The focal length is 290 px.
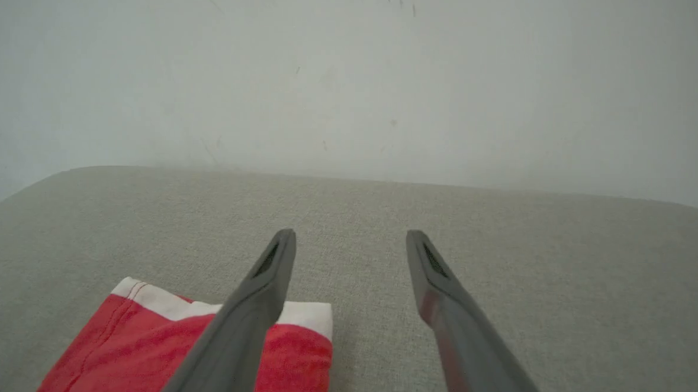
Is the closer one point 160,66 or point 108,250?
point 108,250

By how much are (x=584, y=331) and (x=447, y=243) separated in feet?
0.405

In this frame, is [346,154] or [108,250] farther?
[346,154]

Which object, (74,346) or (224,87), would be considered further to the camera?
(224,87)

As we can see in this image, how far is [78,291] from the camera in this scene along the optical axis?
25.1 centimetres

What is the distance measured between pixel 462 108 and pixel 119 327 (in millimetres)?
461

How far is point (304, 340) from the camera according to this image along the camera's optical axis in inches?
6.46

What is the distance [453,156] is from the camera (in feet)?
1.575

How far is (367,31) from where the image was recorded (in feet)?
1.367

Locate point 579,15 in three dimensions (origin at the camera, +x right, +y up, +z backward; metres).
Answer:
(0.269, 0.212, -0.340)

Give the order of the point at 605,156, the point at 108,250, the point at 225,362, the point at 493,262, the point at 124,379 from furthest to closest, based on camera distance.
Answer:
1. the point at 605,156
2. the point at 108,250
3. the point at 493,262
4. the point at 124,379
5. the point at 225,362

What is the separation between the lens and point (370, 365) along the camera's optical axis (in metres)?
0.180

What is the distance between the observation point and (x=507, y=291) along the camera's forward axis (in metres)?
0.222

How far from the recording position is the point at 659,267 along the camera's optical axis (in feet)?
0.762

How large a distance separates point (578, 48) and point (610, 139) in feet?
0.458

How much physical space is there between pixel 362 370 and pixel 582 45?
1.456 feet

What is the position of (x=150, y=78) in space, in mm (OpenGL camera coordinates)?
(-372, 220, -560)

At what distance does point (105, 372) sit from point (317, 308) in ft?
0.419

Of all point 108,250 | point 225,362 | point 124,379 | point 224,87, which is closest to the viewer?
point 225,362

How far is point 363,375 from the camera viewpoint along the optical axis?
0.174m

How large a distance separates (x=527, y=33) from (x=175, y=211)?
1.596ft

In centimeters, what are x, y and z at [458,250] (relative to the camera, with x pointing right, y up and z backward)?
(10.2, -5.1, -26.6)

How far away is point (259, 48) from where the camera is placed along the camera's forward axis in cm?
47.2
